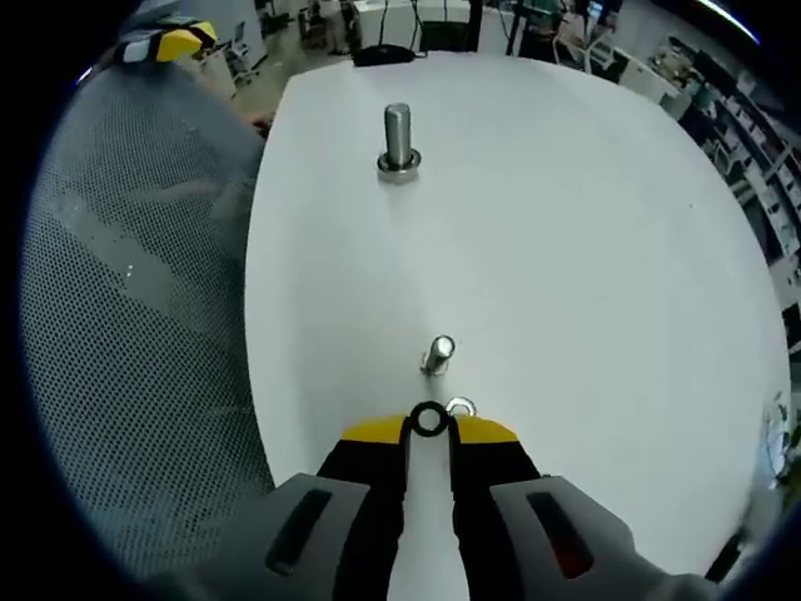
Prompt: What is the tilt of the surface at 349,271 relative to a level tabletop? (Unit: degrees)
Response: 0

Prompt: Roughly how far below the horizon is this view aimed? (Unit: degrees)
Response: 69

